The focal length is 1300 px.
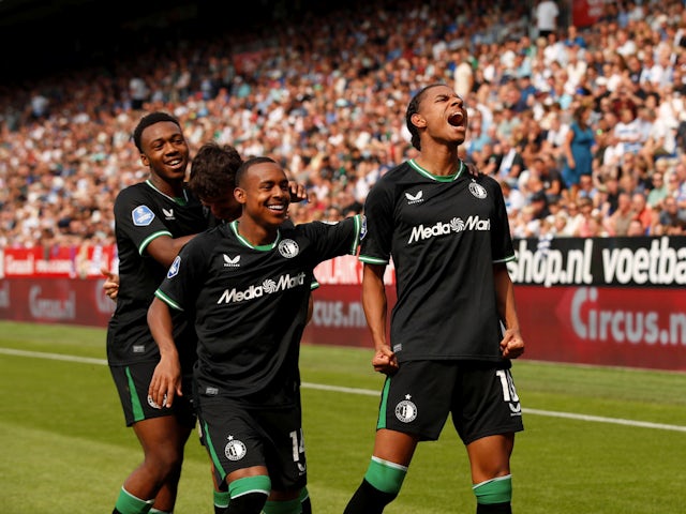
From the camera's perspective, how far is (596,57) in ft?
70.2

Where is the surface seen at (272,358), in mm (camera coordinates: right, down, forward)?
(-318, 459, 5898)

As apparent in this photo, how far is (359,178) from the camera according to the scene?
24.4 metres

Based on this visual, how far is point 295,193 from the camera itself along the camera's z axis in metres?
6.09

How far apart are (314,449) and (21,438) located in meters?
2.74

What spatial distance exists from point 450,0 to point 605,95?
8296mm

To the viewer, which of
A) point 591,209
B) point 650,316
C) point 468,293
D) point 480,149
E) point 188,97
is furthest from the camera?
point 188,97

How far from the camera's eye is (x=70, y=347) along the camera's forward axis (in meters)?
21.8

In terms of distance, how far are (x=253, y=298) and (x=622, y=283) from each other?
10.7m

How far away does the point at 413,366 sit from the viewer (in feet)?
19.2

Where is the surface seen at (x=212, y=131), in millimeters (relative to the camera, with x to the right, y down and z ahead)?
(-3256, -3148, 32562)

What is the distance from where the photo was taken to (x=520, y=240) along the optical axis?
1731cm

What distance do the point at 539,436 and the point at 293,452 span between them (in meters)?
5.84

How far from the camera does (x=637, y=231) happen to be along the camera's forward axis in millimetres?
17141

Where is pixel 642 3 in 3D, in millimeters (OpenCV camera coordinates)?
(5078, -4297, 22078)

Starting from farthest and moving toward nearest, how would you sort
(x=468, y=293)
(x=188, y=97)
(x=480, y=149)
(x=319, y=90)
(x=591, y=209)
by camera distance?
(x=188, y=97), (x=319, y=90), (x=480, y=149), (x=591, y=209), (x=468, y=293)

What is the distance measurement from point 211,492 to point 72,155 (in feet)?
97.8

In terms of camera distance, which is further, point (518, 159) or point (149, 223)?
point (518, 159)

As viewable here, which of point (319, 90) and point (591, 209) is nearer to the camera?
point (591, 209)

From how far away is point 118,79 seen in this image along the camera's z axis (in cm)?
4081

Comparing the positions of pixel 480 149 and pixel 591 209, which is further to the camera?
pixel 480 149

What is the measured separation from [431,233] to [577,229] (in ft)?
41.7

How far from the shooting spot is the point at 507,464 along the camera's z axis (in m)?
5.79
